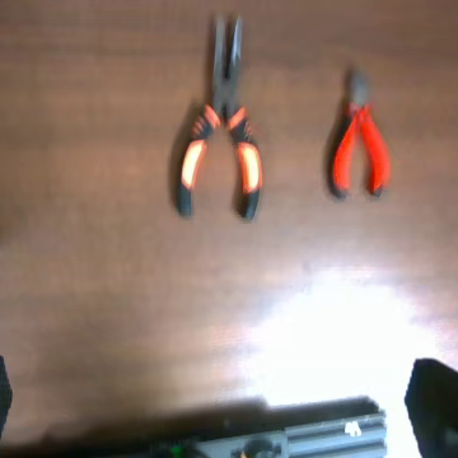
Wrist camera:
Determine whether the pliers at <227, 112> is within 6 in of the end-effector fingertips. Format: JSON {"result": false}
